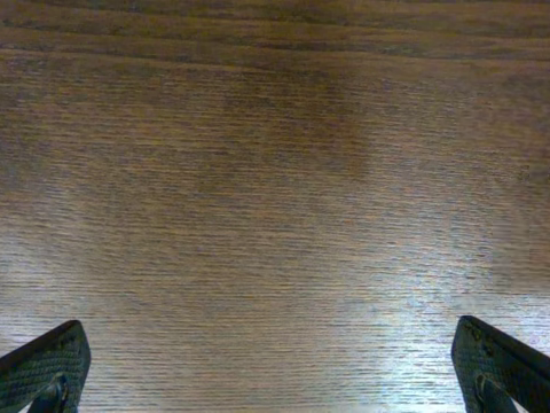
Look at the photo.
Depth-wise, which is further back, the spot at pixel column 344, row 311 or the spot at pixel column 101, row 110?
the spot at pixel column 344, row 311

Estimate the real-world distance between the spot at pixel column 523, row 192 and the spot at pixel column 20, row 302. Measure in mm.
184 mm

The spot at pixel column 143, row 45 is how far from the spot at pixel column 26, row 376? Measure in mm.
89 mm

